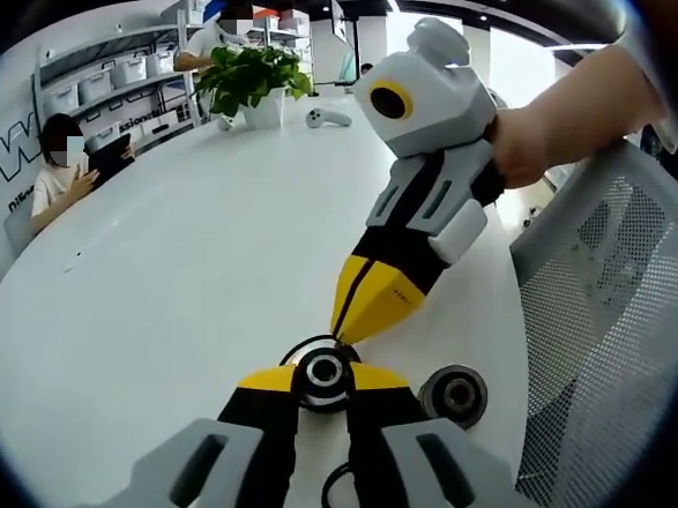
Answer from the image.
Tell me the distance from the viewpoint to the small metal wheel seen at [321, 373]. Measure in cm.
12.3 cm.
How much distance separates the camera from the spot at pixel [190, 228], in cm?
26.4 cm.
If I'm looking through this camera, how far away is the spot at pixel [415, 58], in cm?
9.3 cm.
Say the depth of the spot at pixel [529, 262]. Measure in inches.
8.0 in.
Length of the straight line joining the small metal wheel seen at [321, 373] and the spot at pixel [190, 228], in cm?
24.7 cm.
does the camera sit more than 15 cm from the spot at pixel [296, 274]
Yep.
